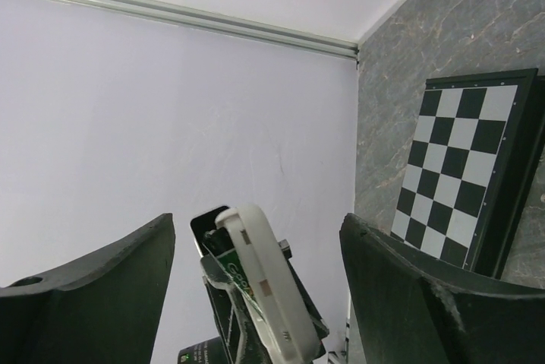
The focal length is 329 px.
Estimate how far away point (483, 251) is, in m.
0.35
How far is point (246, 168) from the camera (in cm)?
73.8
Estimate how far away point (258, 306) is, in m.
0.10
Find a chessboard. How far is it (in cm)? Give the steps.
Location: (473, 159)
Edge pixels: (413, 140), (532, 177)
Apparent span = √((532 - 413)² + (177 - 140)²) = 125 px
Actual span ≈ 15.4 cm
Distance from the camera = focal length · actual span / apparent span = 329 · 15.4 / 125 = 40.5 cm
